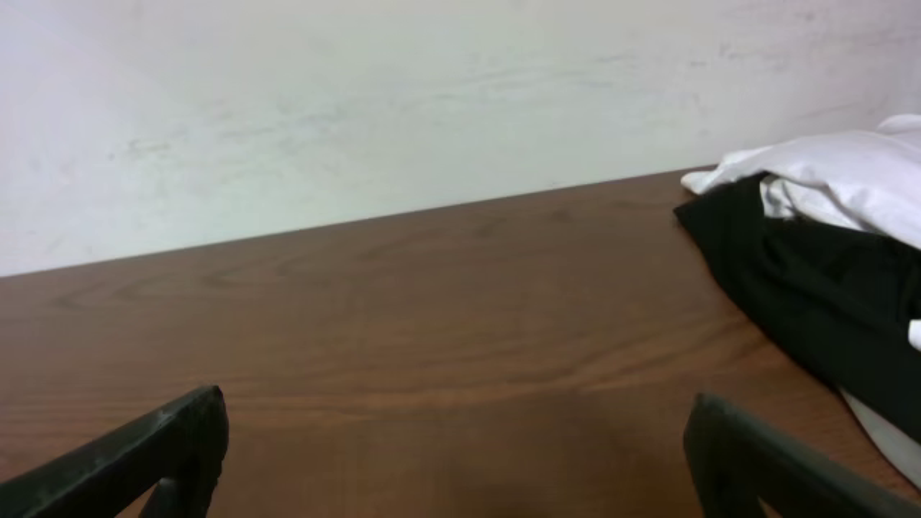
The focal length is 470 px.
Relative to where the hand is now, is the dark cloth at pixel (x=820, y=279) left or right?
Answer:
Right
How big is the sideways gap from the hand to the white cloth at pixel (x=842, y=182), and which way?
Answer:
28.0 centimetres to the right
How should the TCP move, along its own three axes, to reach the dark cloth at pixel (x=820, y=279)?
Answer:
23.7 centimetres to the right, then 6.8 centimetres down, then 19.8 centimetres forward
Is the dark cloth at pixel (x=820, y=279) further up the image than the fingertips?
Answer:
Yes
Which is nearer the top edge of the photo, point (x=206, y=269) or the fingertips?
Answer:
Point (x=206, y=269)
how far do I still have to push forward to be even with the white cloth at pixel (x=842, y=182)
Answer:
26.0 centimetres
